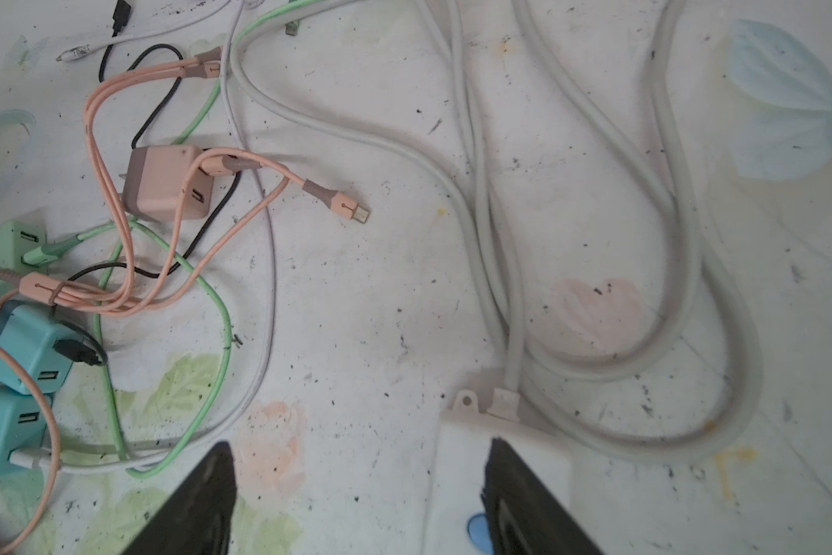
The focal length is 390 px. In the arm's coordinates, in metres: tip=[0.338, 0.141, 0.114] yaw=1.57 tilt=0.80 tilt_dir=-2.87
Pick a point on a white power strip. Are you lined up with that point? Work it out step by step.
White power strip: at (456, 475)
Spot straight below the gripper: (414, 413)
Offset right in the image ≈ 0.020 m
Offset up in the image ≈ -0.018 m
Image right, in the arm's axes = (cos(yaw), sin(yaw)) = (cos(1.57), sin(1.57)) = (0.001, 1.000)
Image up, in the arm's axes = (-sin(yaw), cos(yaw)) = (-1.000, 0.001)
Move = offset right × image right + offset up × image up = 0.020 × (0.001, 1.000) + (-0.018) × (-1.000, 0.001) = (0.018, 0.020) m
New position = tip + move = (0.338, 0.141) + (0.018, 0.020) = (0.356, 0.161) m
Length of the move = √(0.018² + 0.020²) = 0.027 m
Lined up (within 0.02 m)? 0.027 ≥ 0.02, so no
